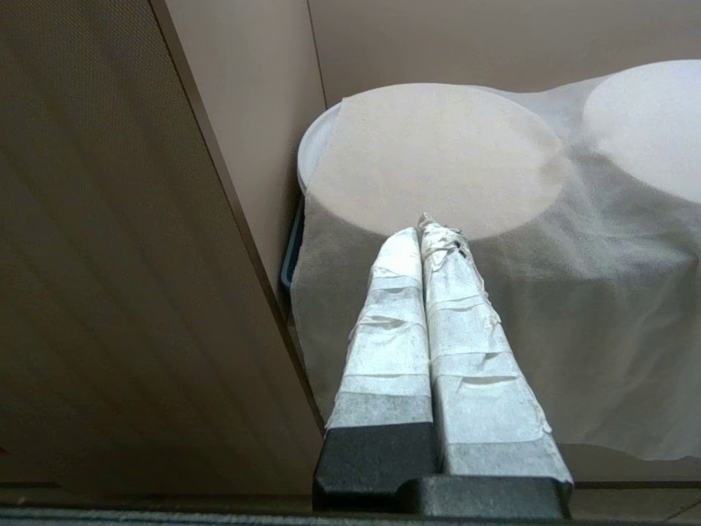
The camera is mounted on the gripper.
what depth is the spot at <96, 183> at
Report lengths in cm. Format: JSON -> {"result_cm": 29.3}
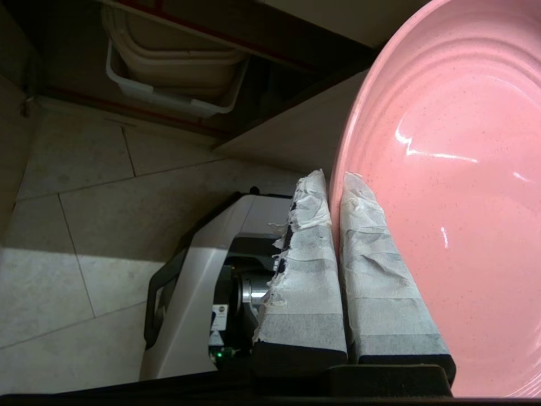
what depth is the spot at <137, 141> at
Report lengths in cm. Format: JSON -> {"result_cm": 98.7}
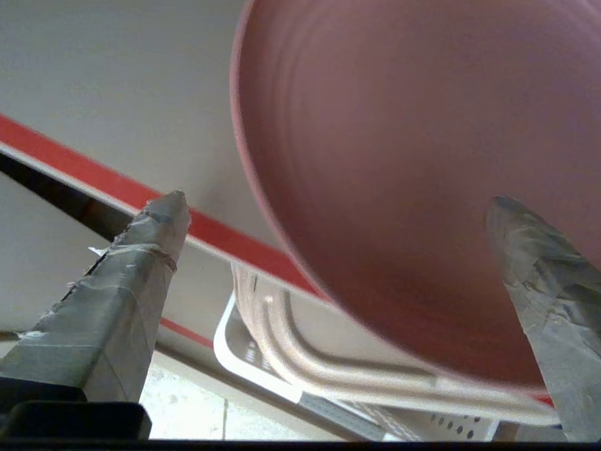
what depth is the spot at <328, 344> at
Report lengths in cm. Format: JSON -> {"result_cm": 23.7}
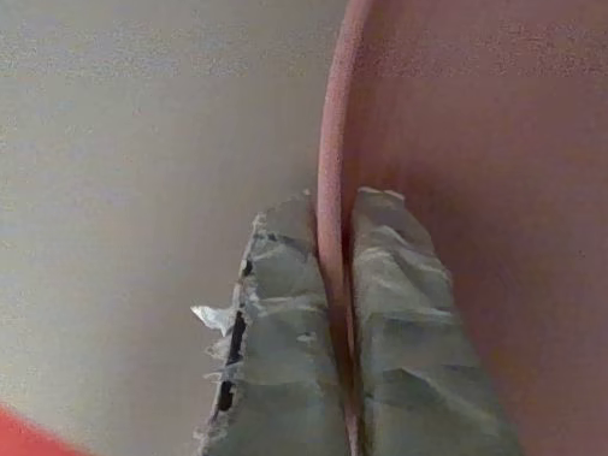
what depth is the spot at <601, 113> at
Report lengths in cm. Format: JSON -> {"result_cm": 18.1}
